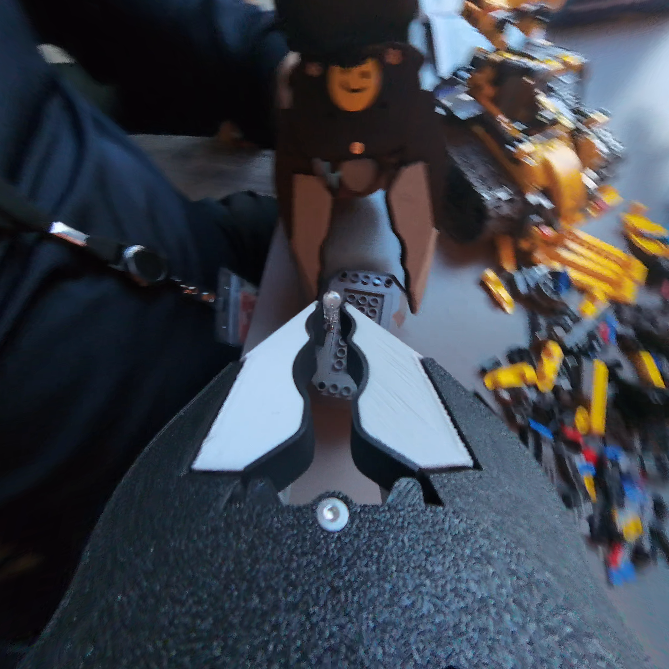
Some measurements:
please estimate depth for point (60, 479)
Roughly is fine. That's 20 cm.
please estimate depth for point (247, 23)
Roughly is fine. That's 23 cm.
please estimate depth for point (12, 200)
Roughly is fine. That's 14 cm.
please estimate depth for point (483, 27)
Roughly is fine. That's 21 cm.
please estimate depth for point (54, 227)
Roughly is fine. That's 16 cm.
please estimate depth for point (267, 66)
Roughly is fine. That's 23 cm.
